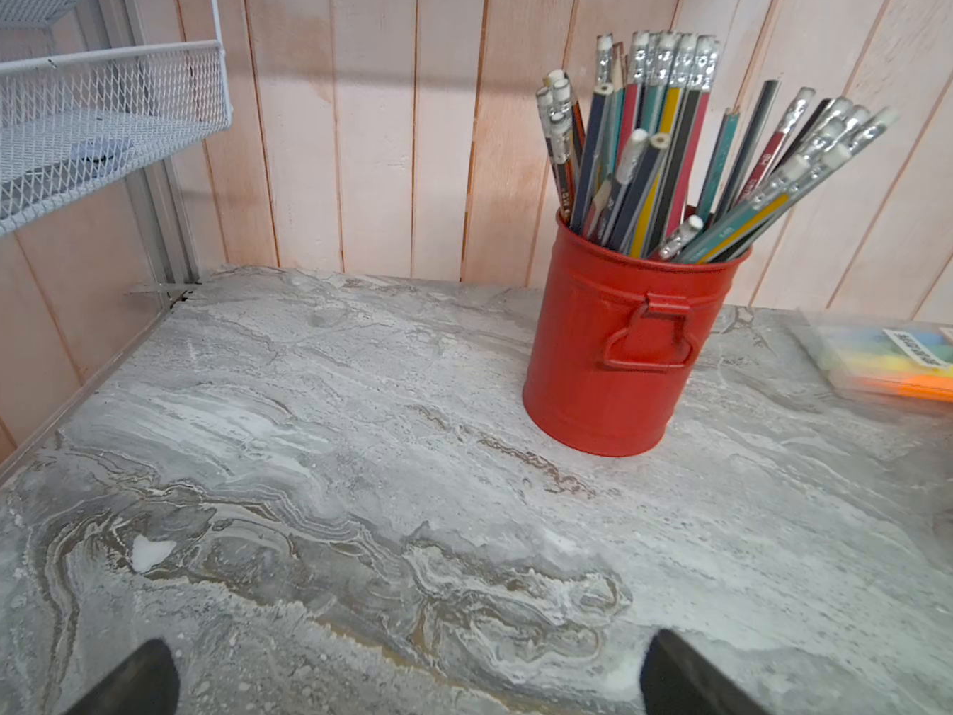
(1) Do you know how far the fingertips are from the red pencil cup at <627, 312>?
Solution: Approx. 19.4 centimeters
